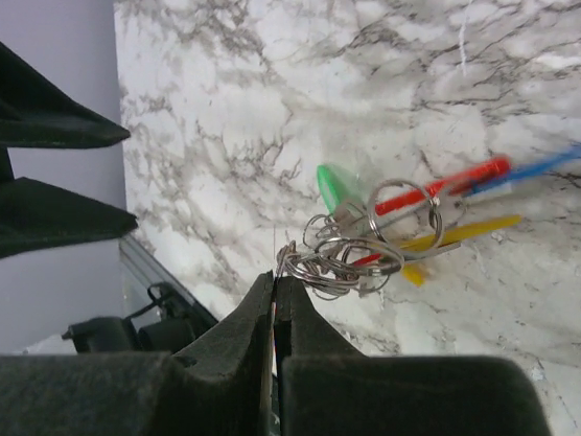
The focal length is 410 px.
### Estimate the distance from the camera to pixel (59, 70). In centimeters, please.
59.0

### camera to pixel (380, 69) distance pls
In centimeters, please.
24.8

### What's the range from the camera to pixel (276, 299)? In centimeters, please.
11.4

